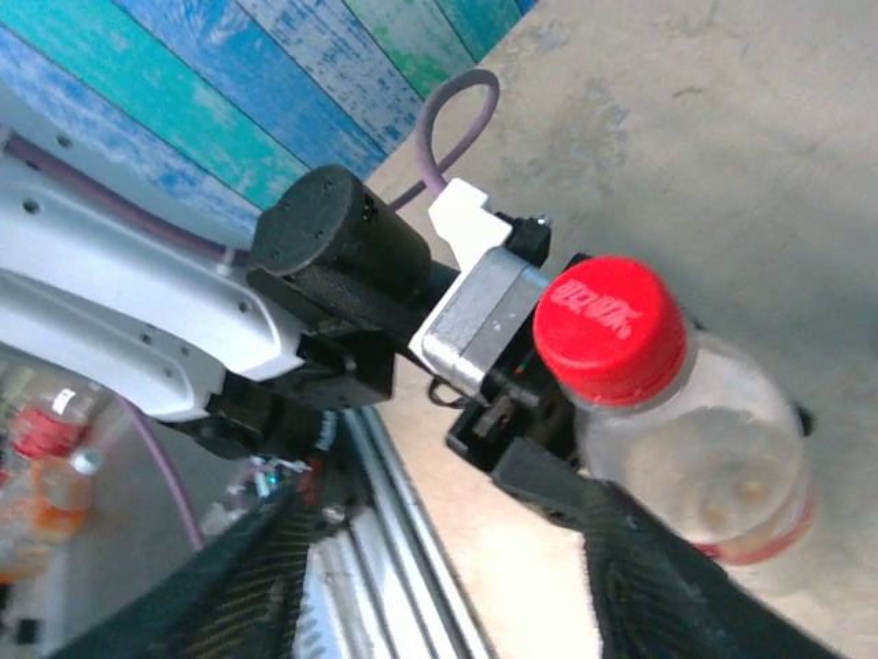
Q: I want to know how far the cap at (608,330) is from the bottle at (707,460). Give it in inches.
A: Roughly 2.8 in
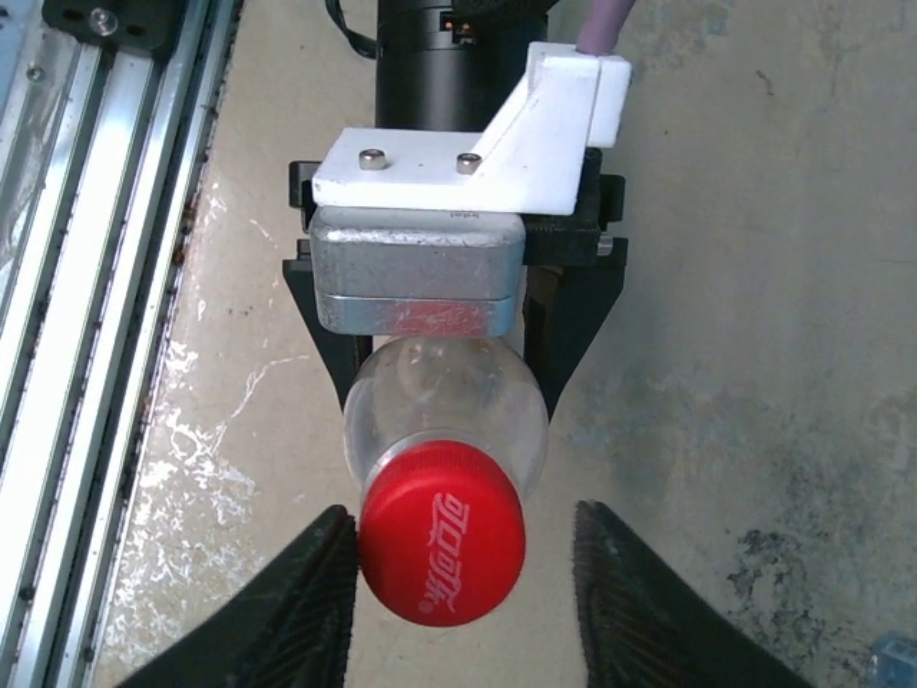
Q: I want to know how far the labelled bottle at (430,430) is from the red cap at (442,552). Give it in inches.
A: Roughly 0.9 in
